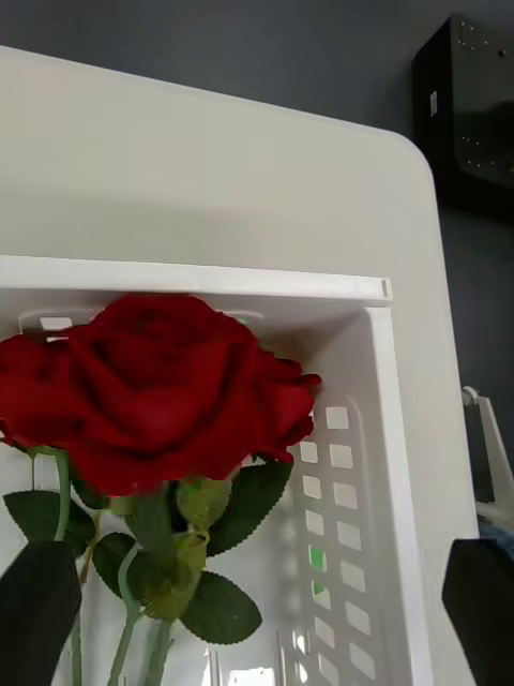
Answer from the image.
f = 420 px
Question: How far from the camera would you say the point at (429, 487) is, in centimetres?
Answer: about 38.4 centimetres

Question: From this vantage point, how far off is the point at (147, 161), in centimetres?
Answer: about 33.3 centimetres

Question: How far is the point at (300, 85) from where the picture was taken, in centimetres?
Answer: about 141.7 centimetres

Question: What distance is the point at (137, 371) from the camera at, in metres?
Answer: about 0.184 metres

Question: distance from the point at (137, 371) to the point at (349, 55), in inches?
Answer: about 68.9 inches

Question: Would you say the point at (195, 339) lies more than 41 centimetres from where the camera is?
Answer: no

